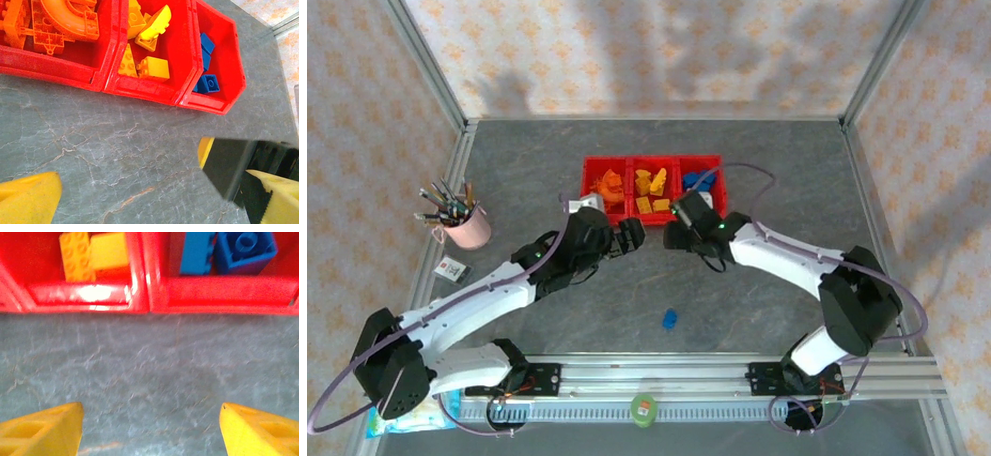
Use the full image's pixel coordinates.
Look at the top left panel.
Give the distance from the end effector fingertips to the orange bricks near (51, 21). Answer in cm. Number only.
21.6
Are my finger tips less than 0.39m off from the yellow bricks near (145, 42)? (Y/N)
Y
